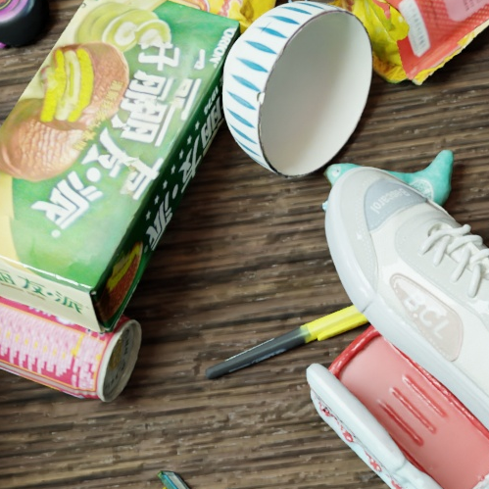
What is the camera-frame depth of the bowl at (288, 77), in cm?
62.2
